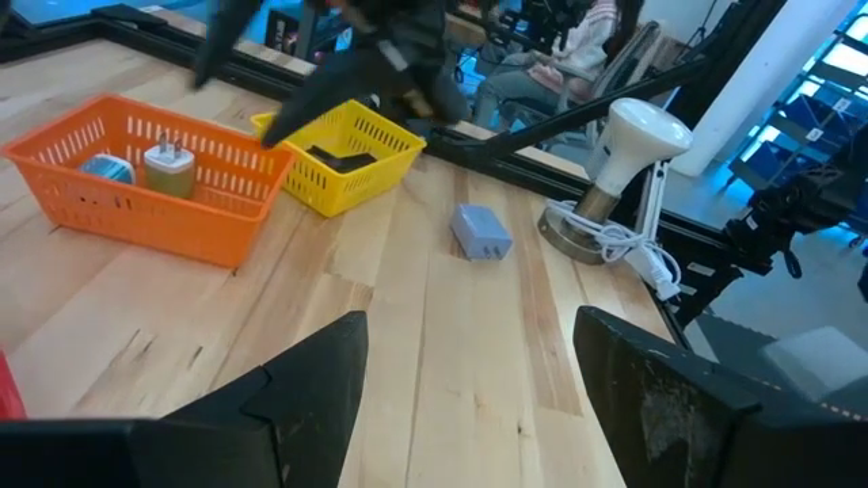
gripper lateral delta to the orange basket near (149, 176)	233 mm left.
